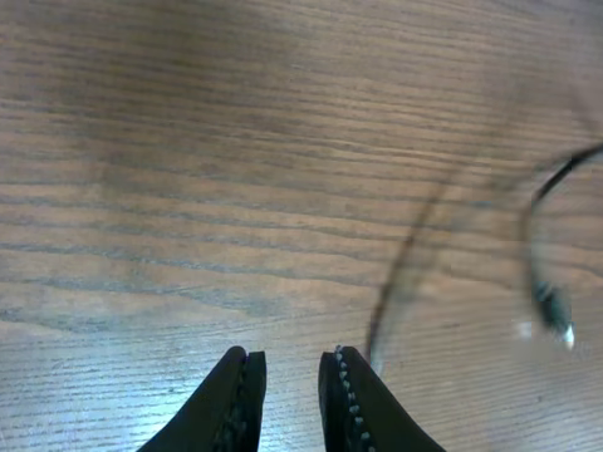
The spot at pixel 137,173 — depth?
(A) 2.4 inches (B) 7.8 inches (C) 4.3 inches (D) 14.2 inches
(B) 7.8 inches
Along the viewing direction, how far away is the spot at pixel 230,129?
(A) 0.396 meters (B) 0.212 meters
(B) 0.212 meters
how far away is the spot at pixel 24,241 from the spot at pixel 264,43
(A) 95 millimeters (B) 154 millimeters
(B) 154 millimeters
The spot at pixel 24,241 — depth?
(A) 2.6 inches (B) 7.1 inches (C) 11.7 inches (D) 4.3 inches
(B) 7.1 inches
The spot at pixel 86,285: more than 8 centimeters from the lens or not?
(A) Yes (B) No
(A) Yes
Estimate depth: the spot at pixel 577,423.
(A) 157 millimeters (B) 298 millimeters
(B) 298 millimeters
